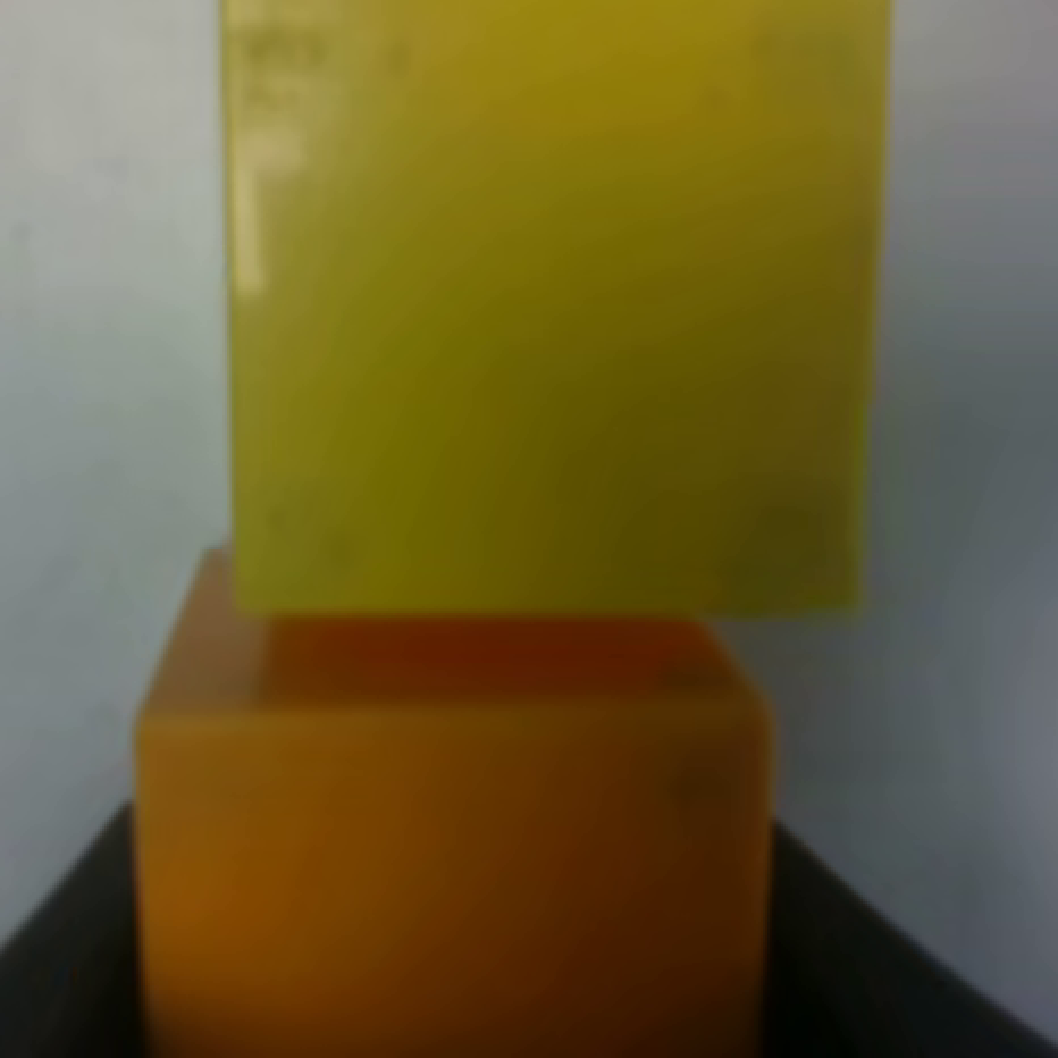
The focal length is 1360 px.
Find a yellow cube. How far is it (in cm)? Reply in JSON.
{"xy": [557, 207], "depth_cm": 8.4}
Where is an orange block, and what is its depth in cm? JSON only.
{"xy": [475, 836], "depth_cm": 9.1}
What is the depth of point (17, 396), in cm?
12.7
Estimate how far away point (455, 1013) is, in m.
0.094
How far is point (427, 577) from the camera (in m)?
0.088
